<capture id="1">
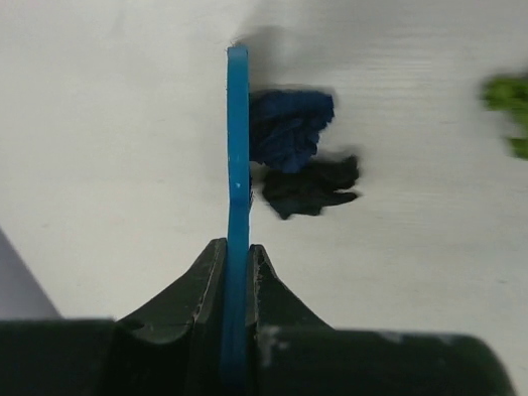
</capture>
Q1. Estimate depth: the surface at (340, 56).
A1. Maybe 19.2 centimeters.

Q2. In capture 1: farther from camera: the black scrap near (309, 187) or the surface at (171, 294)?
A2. Probably the black scrap near (309, 187).

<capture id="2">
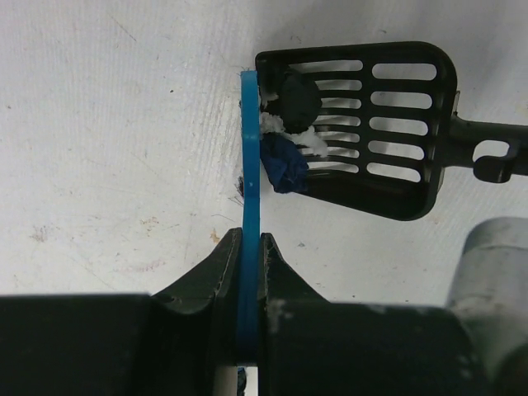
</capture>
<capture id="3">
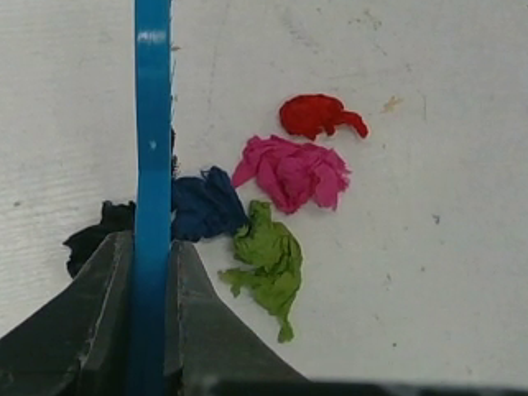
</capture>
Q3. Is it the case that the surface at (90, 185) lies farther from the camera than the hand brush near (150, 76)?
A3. Yep.

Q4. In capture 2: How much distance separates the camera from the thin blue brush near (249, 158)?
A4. It's 13.4 centimeters away.

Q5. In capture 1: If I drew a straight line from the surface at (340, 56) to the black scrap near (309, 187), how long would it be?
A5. ~7.1 centimeters

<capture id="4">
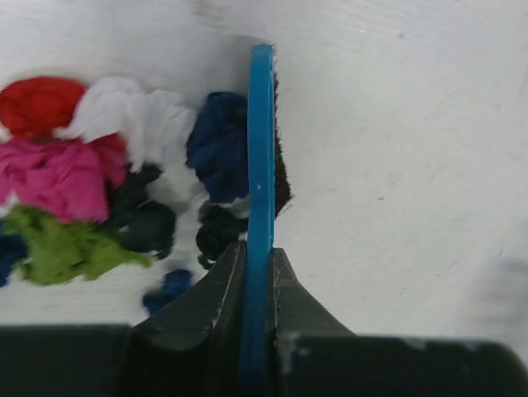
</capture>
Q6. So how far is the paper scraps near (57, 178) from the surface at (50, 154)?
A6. It comes to 1.2 centimeters.

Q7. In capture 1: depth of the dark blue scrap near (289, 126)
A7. Depth: 20.8 centimeters.

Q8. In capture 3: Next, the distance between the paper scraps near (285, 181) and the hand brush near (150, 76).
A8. About 22.9 centimeters, straight-line.

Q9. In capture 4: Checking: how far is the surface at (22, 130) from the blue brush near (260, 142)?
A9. I get 11.8 centimeters.

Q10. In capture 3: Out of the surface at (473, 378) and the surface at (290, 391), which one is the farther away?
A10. It's the surface at (473, 378).

